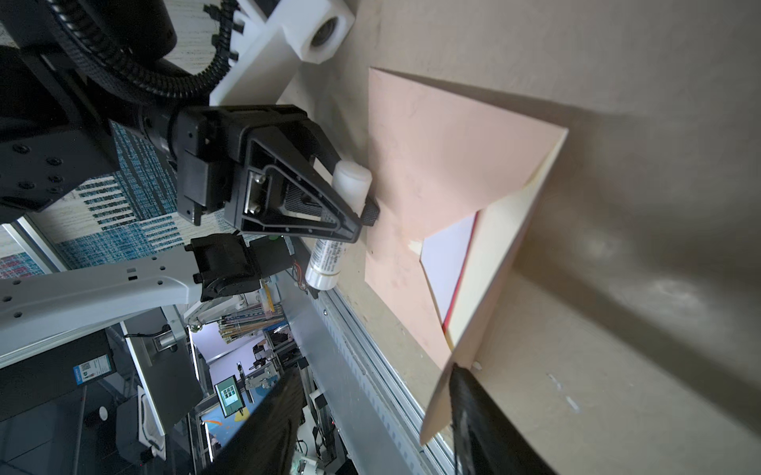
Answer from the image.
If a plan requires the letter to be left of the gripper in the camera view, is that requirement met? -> no
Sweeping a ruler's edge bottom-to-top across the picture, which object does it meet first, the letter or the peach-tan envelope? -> the letter
